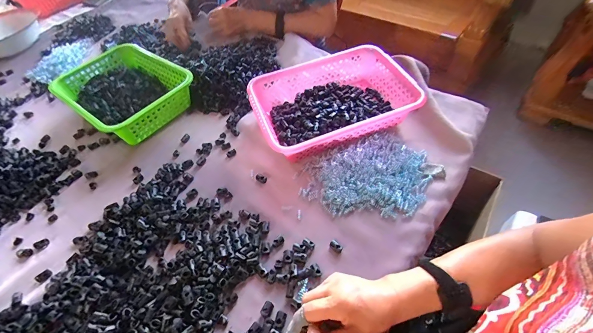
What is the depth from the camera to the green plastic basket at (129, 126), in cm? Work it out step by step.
Opposite edges: (49, 90), (192, 74)
True size across the view ≈ 34.7 cm
Size in pixels = √((192 - 49)² + (90 - 74)²) = 144 px
Focal length ≈ 290 px
Depth = focal length · true size / size in pixels = 290 · 34.7 / 144 = 69.9 cm
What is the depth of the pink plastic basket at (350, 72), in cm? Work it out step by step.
Opposite edges: (262, 134), (415, 80)
True size across the view ≈ 33.8 cm
Size in pixels = √((415 - 262)² + (134 - 80)²) = 162 px
Depth = focal length · true size / size in pixels = 290 · 33.8 / 162 = 60.5 cm
